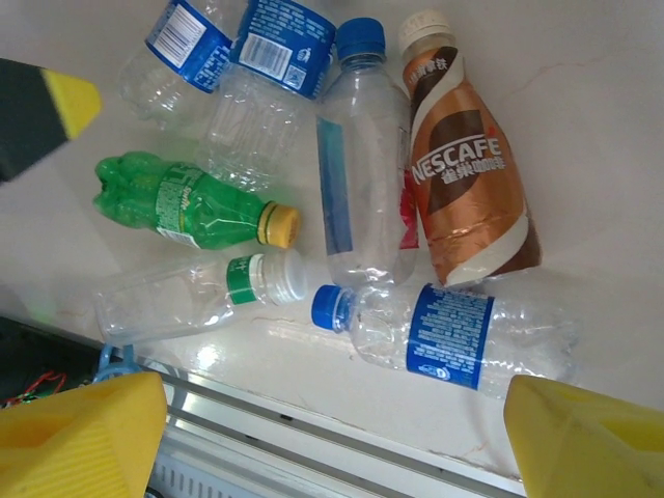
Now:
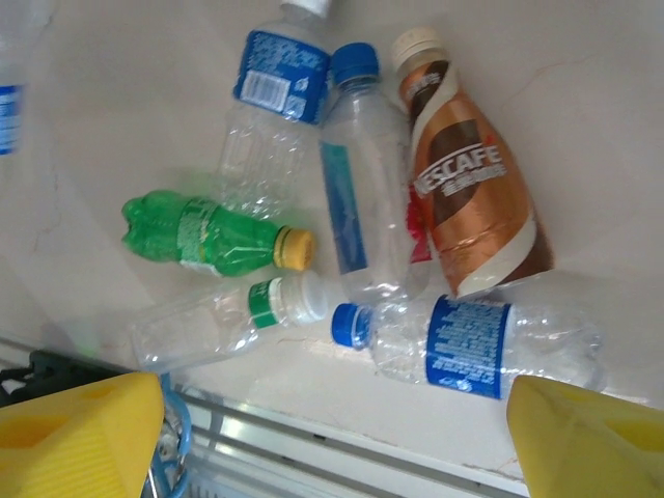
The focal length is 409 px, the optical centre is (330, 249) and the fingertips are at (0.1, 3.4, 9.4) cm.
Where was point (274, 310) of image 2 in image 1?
[253, 287]
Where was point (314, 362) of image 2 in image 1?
[288, 342]
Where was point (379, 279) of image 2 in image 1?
[366, 263]
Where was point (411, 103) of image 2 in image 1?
[415, 87]
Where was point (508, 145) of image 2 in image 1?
[507, 140]
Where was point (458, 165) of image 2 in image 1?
[459, 154]
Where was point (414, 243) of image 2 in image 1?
[405, 229]
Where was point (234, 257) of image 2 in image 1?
[216, 229]
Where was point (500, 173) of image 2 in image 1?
[499, 166]
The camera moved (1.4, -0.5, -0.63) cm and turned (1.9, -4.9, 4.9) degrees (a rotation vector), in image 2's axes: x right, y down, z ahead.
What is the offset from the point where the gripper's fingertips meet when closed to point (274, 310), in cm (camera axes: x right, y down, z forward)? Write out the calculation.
Same point in image 1: (253, 287)
Lens distortion: small
Without the rotation = (253, 287) rotated by (-1.9, 4.9, -4.9) degrees = (293, 305)
Disparity in x = 293 - 274 = 19 px
Pixels from centre = 293 - 330 = -37 px
Depth = (focal length * move right - pixels from centre * move ahead) / disparity = (409 * 1.4 - (-37) * (-0.63)) / 19 = (572.6 - 23.31) / 19 = 549.29 / 19 = 28.9 cm
Right of the camera = (x - centre x) * depth / focal length = (274 - 330) * 28.9 / 409 = -4.0 cm
Down from the camera = (y - centre y) * depth / focal length = (310 - 249) * 28.9 / 409 = 4.3 cm
Offset = (right, down, depth) - fingertips = (-4.0, 4.3, 28.9) - (0.1, 3.4, 9.4) = (-4.1, 0.9, 19.5) cm
Would the fingertips close on that exact spot? no
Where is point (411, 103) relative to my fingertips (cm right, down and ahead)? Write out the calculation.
Same point in image 1: (415, 87)
Lens distortion: small
Without the rotation = (415, 87) rotated by (-1.9, 4.9, -4.9) degrees = (437, 91)
Disparity in x = 437 - 411 = 26 px
Pixels from centre = 437 - 330 = 107 px
Depth = (focal length * move right - pixels from centre * move ahead) / disparity = (409 * 1.4 - 107 * (-0.63)) / 26 = (572.6 - (-67.41)) / 26 = 640.01 / 26 = 24.6 cm
Right of the camera = (x - centre x) * depth / focal length = (411 - 330) * 24.6 / 409 = 4.9 cm
Down from the camera = (y - centre y) * depth / focal length = (103 - 249) * 24.6 / 409 = -8.8 cm
Offset = (right, down, depth) - fingertips = (4.9, -8.8, 24.6) - (0.1, 3.4, 9.4) = (4.8, -12.2, 15.2) cm
Would the fingertips close on that exact spot? no
